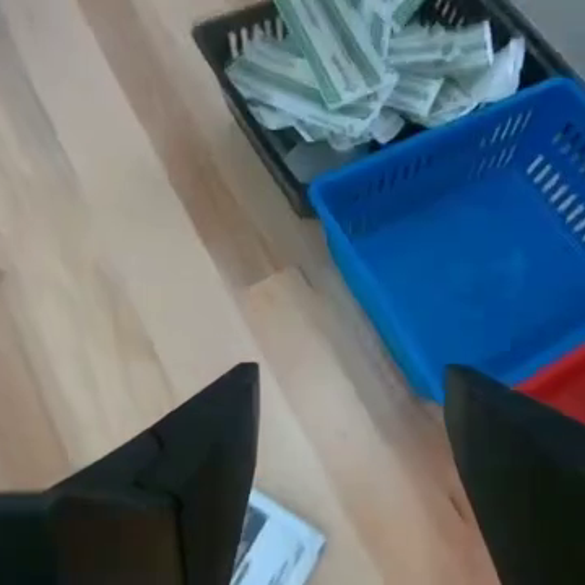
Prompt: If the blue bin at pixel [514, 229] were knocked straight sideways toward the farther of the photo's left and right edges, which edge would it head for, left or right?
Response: Left.

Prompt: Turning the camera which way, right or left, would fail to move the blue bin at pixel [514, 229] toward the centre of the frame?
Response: Left.

